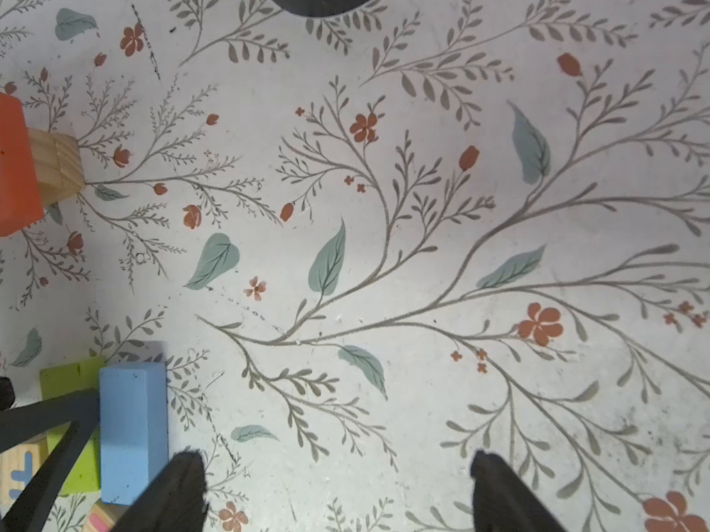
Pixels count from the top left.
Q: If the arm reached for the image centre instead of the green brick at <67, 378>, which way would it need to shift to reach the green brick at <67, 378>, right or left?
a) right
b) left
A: b) left
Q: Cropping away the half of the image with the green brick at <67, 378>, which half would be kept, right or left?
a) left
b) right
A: b) right
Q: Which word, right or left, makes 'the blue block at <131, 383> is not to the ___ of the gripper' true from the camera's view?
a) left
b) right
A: b) right
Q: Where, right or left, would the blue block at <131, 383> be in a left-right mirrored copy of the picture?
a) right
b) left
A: a) right
